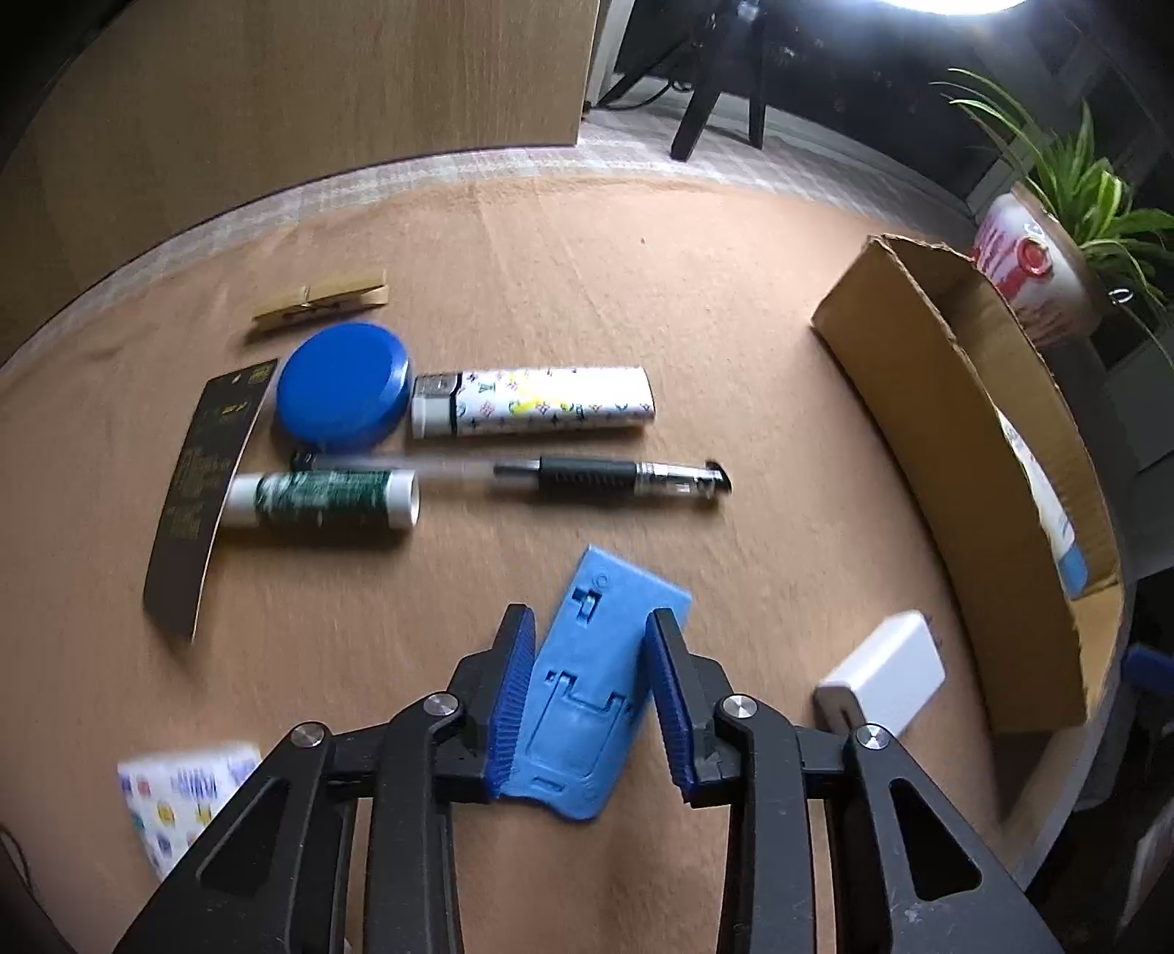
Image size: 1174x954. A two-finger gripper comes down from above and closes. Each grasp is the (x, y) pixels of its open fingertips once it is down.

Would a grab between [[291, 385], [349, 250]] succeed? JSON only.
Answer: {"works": false, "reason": "blocked"}

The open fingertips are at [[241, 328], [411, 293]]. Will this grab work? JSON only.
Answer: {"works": true}

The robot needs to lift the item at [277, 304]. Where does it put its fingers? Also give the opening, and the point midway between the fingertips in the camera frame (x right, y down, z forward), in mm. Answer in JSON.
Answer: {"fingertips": [[236, 330], [417, 288]], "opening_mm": 85, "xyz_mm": [-113, -80, 152]}

